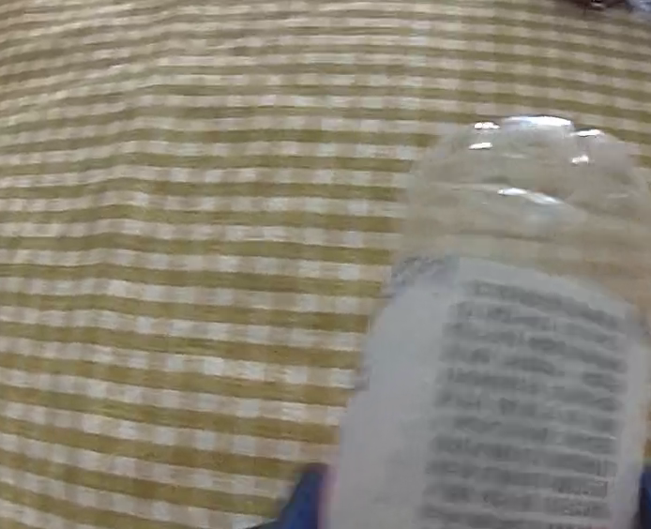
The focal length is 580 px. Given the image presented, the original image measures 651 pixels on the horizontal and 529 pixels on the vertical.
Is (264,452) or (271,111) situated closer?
(264,452)

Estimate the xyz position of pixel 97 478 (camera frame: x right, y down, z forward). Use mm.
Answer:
(-67, 56, 146)

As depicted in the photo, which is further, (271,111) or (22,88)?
(22,88)

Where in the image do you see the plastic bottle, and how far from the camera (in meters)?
(499, 431), 0.083 meters

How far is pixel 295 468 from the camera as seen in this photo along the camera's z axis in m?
0.139

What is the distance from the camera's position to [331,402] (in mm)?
145

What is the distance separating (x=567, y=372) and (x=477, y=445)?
0.062ft

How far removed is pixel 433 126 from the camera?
0.578 feet

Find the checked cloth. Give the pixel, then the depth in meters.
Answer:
(114, 206), 0.182 meters

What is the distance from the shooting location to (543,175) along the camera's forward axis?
0.098 meters

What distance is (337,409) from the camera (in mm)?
144

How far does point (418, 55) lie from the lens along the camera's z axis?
0.190 meters

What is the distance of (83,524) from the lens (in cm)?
14.2

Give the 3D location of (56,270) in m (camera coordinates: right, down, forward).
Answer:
(-0.090, 0.000, 0.178)

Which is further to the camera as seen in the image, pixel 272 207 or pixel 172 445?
pixel 272 207

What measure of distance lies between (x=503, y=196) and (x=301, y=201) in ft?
0.273

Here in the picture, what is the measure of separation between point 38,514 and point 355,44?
183 mm

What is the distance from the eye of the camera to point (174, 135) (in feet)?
0.627

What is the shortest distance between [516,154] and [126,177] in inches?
5.27
